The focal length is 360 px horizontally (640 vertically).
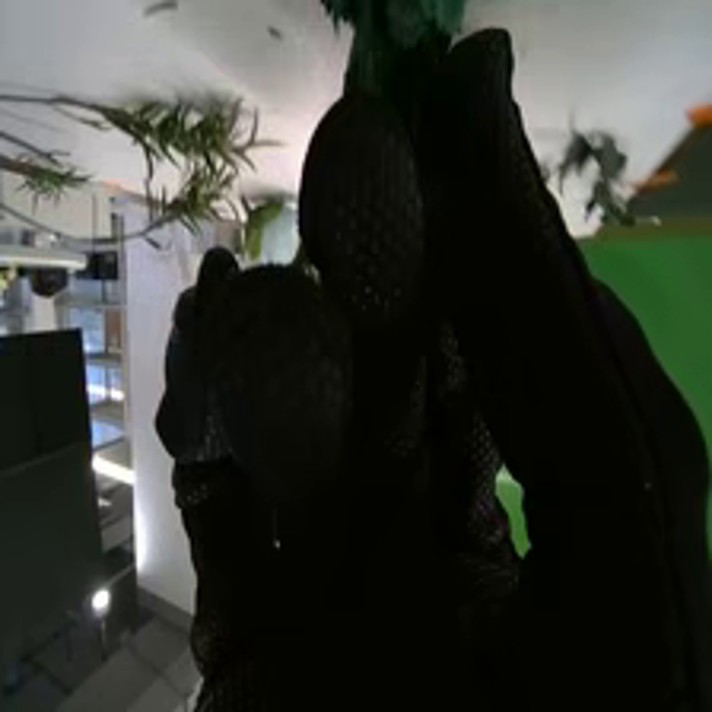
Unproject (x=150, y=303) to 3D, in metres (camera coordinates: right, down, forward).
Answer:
(-1.864, -0.251, 3.191)

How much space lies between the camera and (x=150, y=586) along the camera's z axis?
3.402 meters

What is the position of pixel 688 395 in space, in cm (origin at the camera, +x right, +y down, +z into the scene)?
(96.3, 7.0, 104.3)

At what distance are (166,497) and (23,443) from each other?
108.03 inches

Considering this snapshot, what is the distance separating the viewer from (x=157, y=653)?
308.5 cm

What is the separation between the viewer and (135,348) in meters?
3.294

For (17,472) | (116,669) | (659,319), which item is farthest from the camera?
(116,669)

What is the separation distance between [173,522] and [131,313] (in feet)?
3.773

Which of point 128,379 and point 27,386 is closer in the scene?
point 27,386

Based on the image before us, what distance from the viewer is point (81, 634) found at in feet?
11.046

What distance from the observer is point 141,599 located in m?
3.464

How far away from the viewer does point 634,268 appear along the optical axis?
1.080 meters

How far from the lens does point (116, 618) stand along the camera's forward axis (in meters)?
3.477

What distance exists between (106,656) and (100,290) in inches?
98.15

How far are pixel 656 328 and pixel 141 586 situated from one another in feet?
13.287

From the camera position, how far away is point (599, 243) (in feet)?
3.675

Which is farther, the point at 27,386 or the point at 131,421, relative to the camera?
the point at 131,421
